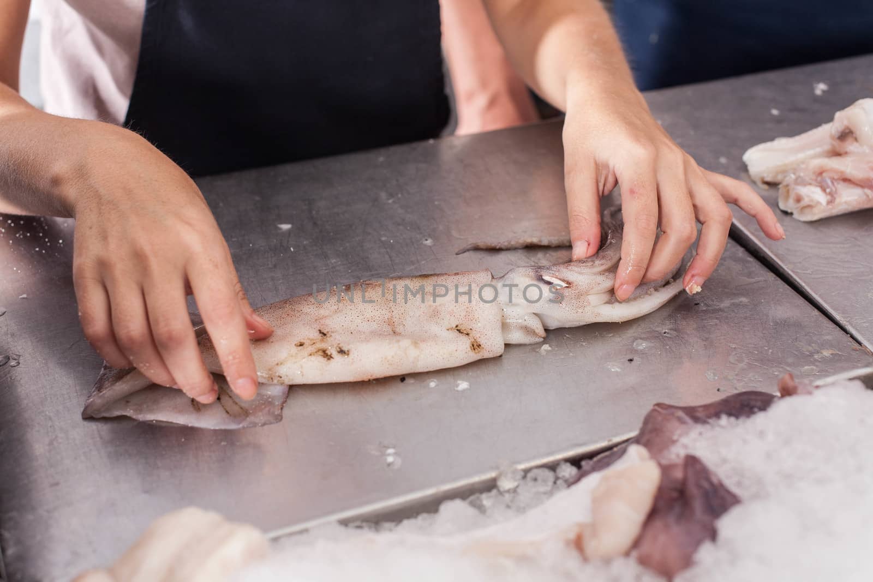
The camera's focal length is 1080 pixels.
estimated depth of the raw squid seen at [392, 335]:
63.4 cm
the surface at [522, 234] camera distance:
75.6 cm
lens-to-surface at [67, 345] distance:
65.3 cm
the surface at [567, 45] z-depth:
81.8 cm
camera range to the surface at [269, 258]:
73.7 cm
